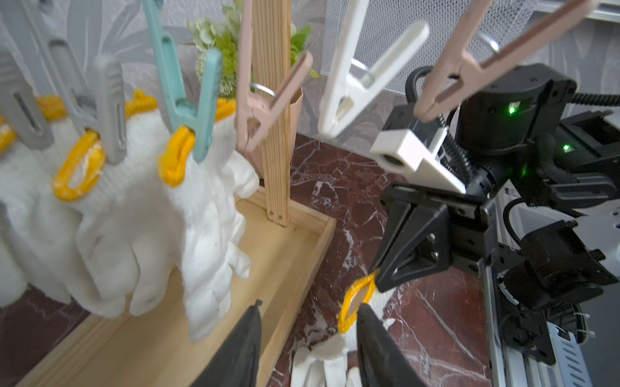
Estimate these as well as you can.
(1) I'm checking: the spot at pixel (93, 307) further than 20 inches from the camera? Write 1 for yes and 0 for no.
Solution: 0
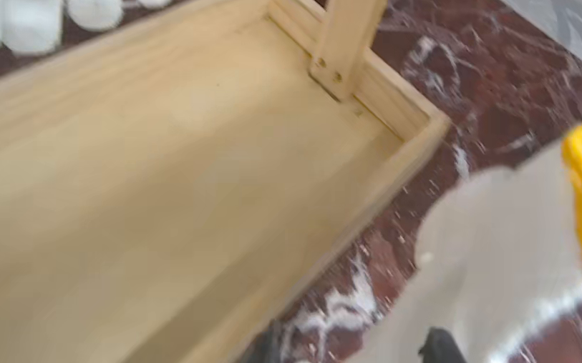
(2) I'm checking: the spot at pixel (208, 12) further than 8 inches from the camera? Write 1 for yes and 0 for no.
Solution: 1
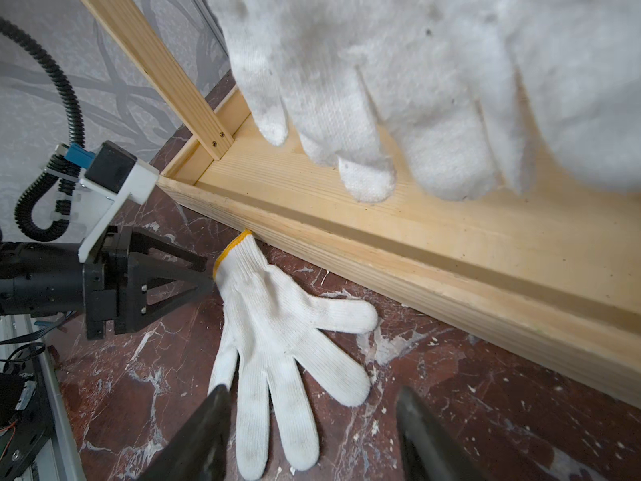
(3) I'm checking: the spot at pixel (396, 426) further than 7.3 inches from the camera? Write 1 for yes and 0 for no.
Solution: 0
